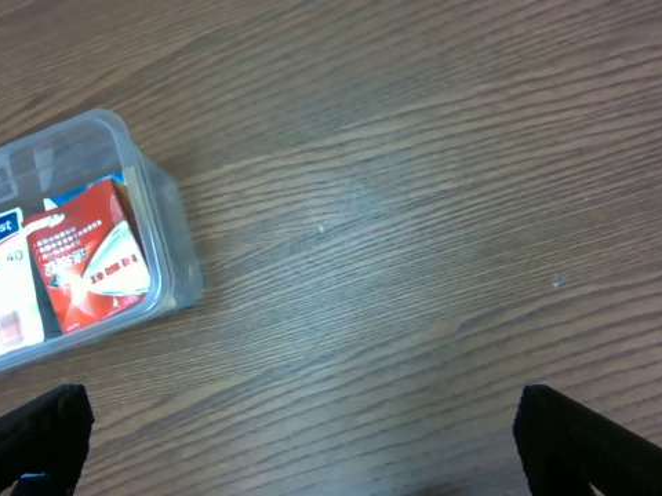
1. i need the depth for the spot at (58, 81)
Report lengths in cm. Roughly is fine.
38 centimetres
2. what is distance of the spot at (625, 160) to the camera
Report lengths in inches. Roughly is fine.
13 inches
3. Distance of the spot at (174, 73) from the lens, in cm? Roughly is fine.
37 centimetres
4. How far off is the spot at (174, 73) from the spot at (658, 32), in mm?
370 millimetres
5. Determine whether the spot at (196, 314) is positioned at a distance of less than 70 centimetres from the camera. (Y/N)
Y
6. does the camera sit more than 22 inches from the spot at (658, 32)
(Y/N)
N
